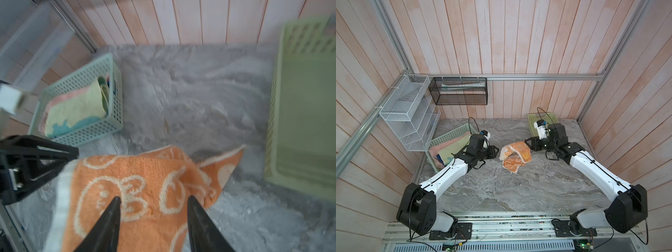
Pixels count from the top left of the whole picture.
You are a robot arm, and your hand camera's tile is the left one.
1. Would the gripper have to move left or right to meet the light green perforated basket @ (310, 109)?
From what I can see, right.
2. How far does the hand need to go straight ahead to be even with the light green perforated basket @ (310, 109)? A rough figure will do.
Around 7in to go.
